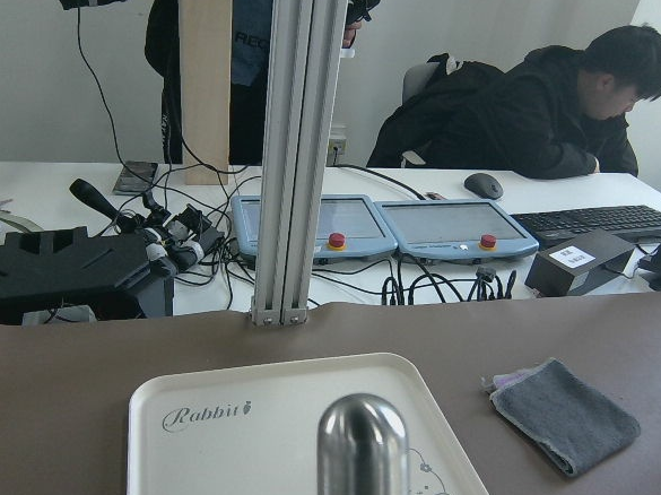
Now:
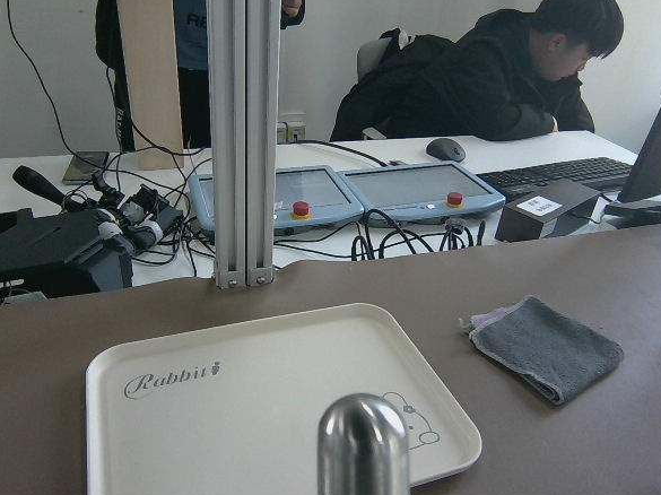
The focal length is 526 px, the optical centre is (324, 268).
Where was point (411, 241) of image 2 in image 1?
[442, 285]
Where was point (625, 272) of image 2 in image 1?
[651, 340]
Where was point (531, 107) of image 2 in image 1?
[574, 147]
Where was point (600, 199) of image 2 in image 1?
[635, 251]
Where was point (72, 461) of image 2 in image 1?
[113, 489]
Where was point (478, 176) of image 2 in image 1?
[513, 218]
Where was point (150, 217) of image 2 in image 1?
[193, 237]
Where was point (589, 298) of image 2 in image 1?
[612, 366]
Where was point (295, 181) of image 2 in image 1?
[333, 209]
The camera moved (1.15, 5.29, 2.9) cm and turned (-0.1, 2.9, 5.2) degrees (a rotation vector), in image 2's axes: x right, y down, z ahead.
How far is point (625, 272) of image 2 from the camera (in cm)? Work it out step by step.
Match in image 1: (651, 340)
Lens distortion: small
With the camera's turn undone = (651, 340) rotated by (0.1, -2.9, -5.2) degrees = (620, 309)
Shift in y = 309 − 272 = 37 px
Pixels from centre = 309 − 268 = 41 px
Depth = (focal length × move down − pixels from centre × move ahead) / shift = (526 × 5.29 − 41 × 2.9) / 37 = (2782.54 − 118.9) / 37 = 2663.64 / 37 = 72.0 cm
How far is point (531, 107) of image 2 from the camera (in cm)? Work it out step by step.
Match in image 1: (574, 147)
Lens distortion: small
With the camera's turn undone = (574, 147) rotated by (0.1, -2.9, -5.2) degrees = (531, 128)
Shift in y = 128 − 107 = 21 px
Pixels from centre = 128 − 268 = -140 px
Depth = (focal length × move down − pixels from centre × move ahead) / shift = (526 × 5.29 − (-140) × 2.9) / 21 = (2782.54 − (-406)) / 21 = 3188.54 / 21 = 151.8 cm
